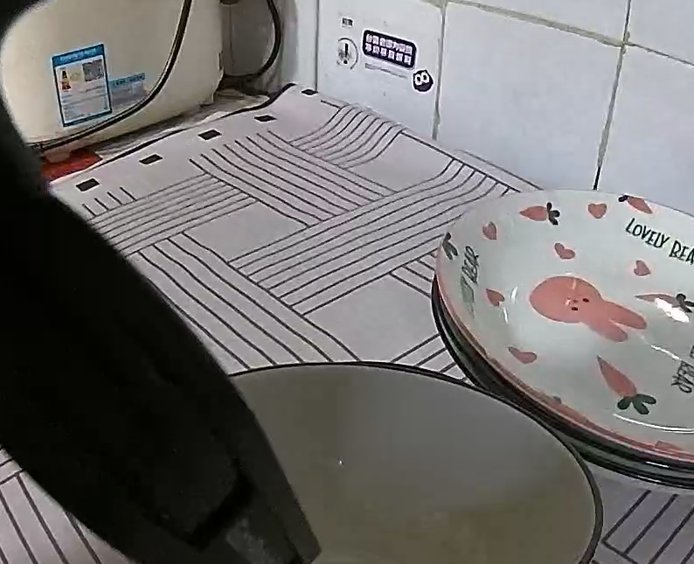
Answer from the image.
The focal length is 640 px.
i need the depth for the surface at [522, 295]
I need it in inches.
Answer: 11.9 inches from the camera.
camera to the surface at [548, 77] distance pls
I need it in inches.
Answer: Looks like 16.6 inches.
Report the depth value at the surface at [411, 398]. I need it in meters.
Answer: Looks like 0.176 meters.
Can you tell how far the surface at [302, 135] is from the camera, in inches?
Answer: 20.8 inches, roughly.
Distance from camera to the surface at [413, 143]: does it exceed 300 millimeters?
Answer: yes
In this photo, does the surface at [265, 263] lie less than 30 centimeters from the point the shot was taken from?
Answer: no
